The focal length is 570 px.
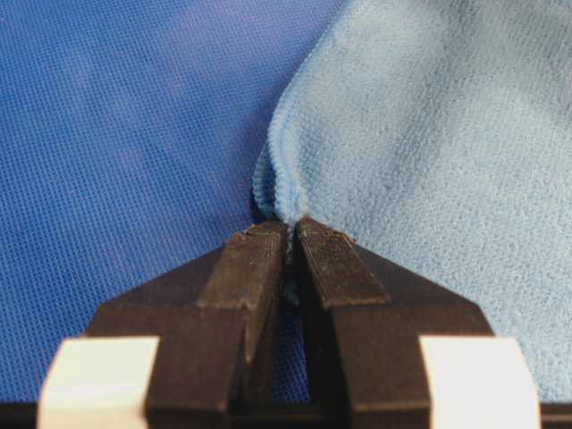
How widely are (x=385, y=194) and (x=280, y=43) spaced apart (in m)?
0.06

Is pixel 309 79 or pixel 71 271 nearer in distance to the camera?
pixel 71 271

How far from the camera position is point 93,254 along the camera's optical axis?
15.4 centimetres

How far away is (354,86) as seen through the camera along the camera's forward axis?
0.19 meters

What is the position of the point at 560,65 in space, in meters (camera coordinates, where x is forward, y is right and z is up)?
(0.189, 0.095, 0.049)

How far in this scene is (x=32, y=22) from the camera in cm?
18.6

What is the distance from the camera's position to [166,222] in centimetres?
15.8

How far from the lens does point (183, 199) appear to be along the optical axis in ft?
0.53

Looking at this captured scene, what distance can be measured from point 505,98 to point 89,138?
0.13m

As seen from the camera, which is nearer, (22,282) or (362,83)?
(22,282)

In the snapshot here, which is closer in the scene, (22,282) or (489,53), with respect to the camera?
(22,282)

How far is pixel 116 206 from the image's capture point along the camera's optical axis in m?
0.16

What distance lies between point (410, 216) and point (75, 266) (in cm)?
9.8

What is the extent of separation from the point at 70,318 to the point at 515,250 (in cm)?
13.0

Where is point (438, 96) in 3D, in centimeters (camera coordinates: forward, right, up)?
(18.5, 5.3, 3.7)

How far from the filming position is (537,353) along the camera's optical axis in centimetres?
16.3

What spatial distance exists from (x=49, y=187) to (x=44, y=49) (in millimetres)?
50

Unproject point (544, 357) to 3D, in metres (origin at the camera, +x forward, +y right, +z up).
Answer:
(0.163, 0.077, -0.042)

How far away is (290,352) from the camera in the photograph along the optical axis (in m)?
0.16

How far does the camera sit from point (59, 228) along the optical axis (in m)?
0.16

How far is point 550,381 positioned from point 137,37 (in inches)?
6.43
